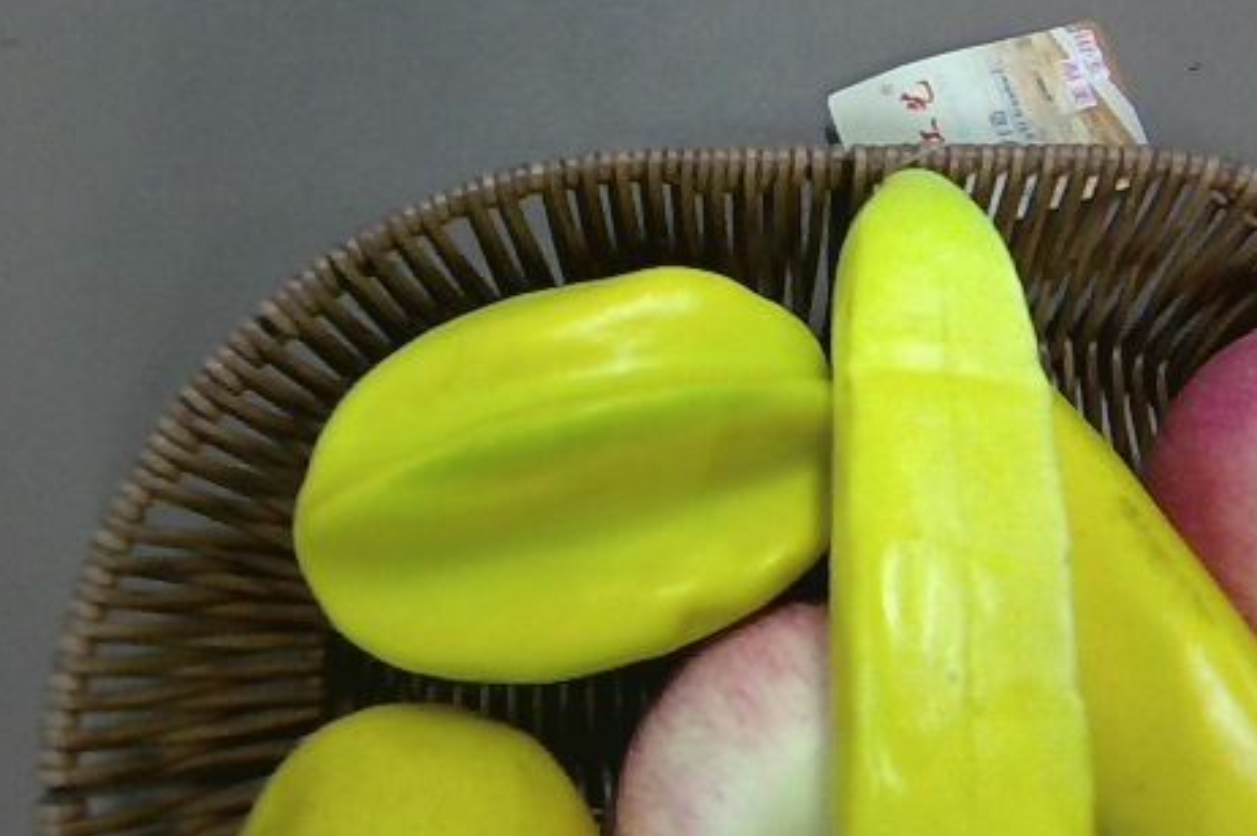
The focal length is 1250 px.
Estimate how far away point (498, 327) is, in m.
0.23
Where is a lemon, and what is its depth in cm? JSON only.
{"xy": [408, 818], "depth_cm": 20.3}
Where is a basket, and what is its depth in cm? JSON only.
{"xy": [199, 655], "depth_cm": 24.6}
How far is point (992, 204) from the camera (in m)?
0.26
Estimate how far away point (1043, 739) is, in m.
0.17
